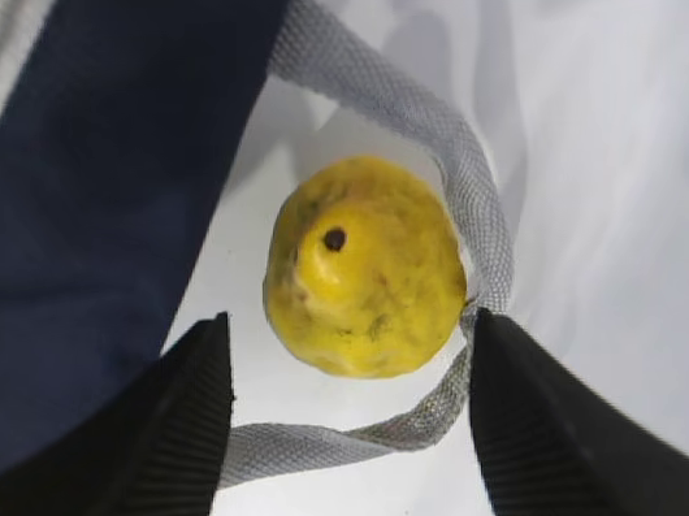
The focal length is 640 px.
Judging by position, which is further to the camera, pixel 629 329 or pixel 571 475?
pixel 629 329

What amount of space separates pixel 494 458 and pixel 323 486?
0.618ft

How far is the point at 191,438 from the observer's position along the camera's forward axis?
0.10 metres

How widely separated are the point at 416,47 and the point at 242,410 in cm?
16.7

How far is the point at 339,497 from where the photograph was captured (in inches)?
11.07

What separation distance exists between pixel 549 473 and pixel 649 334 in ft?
0.65

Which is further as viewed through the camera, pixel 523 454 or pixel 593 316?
pixel 593 316

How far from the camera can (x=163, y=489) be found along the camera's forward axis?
8.5 centimetres

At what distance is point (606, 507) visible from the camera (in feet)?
0.22

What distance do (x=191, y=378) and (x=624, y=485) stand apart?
5.9 cm

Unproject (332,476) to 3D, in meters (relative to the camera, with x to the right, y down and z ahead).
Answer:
(-0.005, 0.093, 0.280)

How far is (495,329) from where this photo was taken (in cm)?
11.0

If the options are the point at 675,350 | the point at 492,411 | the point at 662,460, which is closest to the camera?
the point at 662,460

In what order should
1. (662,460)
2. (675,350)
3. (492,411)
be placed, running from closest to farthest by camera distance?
(662,460) < (492,411) < (675,350)

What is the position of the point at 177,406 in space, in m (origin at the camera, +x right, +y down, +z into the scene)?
(-0.023, 0.020, 0.090)

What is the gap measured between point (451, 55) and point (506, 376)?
0.18 meters

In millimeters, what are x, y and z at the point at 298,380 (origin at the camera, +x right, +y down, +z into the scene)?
(-19, 51, 271)

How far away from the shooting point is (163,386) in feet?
0.30

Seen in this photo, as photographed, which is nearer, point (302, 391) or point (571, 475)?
point (571, 475)

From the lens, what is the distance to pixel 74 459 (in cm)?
7.6

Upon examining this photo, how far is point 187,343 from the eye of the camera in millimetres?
106

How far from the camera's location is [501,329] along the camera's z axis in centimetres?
11.1

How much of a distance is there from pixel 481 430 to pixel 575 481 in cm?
4.1
